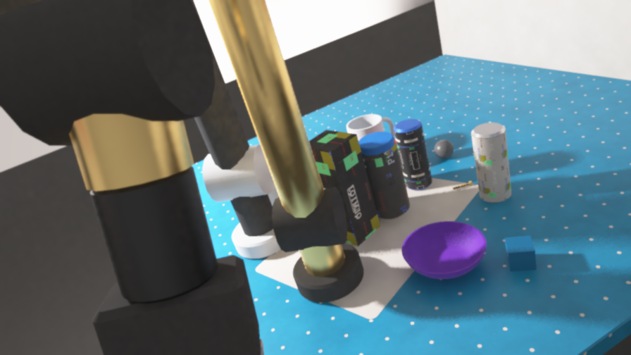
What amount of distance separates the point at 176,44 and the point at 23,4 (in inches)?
9.81

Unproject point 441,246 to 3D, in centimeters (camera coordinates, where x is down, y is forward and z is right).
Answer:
(11.1, 73.4, 20.2)

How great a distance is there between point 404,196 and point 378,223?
69mm

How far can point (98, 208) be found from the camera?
0.271 meters

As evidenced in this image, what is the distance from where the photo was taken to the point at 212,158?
2.634 feet

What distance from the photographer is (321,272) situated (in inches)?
27.64

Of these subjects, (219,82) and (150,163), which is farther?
(219,82)

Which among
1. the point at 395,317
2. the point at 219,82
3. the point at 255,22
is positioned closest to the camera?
the point at 255,22

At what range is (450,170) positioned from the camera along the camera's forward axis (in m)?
0.936

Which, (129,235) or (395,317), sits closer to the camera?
(129,235)

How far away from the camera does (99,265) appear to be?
238.5 centimetres

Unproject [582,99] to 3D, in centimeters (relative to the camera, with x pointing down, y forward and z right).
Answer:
(-17.7, 104.3, 60.7)

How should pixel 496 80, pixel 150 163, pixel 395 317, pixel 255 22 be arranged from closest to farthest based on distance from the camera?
pixel 150 163, pixel 255 22, pixel 395 317, pixel 496 80

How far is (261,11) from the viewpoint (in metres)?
0.542

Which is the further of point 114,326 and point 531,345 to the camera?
point 531,345

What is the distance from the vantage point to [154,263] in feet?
0.890

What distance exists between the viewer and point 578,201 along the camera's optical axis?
74.7cm

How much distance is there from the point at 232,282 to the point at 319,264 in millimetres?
413

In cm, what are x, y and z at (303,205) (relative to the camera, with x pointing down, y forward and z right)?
(3.9, 64.6, -1.6)

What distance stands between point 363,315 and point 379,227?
209 mm

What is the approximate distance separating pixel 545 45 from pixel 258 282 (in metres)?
0.989

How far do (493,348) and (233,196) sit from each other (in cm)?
47.6

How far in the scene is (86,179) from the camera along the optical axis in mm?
269
